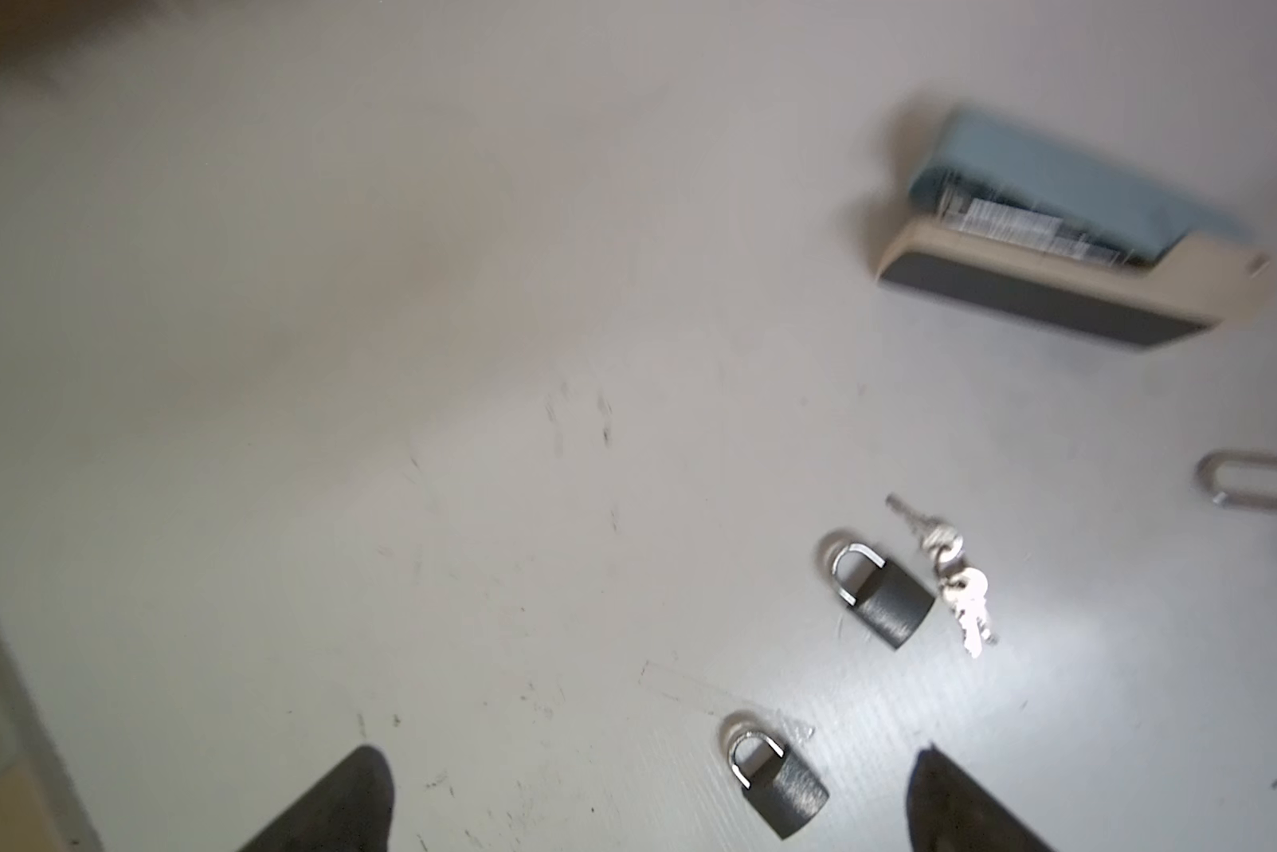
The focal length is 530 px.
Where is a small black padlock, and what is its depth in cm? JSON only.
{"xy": [788, 795], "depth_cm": 25.7}
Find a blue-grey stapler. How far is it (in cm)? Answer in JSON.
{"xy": [1043, 233], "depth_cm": 23.0}
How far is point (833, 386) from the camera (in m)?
0.263
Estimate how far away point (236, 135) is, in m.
0.265
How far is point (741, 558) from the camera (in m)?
0.265
